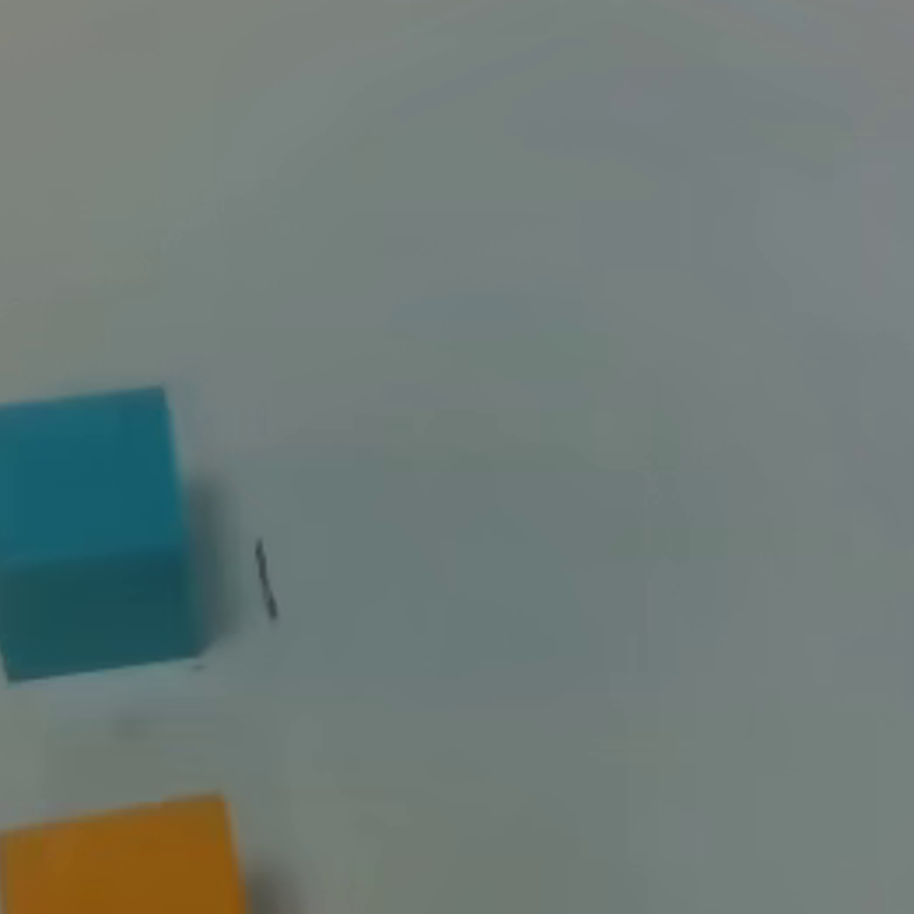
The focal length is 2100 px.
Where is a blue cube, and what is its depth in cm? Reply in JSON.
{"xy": [78, 492], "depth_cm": 40.9}
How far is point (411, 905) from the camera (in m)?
0.400
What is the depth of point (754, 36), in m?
0.553
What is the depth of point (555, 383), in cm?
48.0
